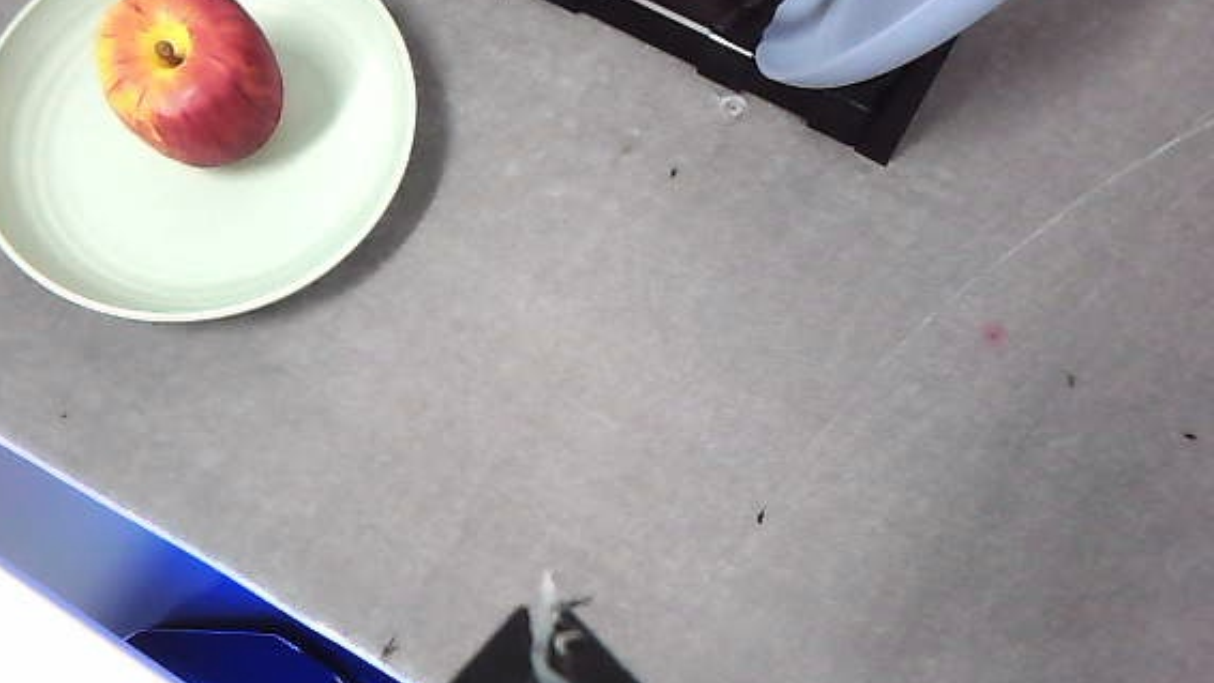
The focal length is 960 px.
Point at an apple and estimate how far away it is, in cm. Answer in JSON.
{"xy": [189, 65], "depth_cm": 38.6}
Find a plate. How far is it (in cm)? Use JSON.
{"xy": [131, 234], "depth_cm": 43.5}
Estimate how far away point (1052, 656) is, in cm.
38.9
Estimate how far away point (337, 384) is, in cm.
42.3
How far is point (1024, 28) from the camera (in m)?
0.466
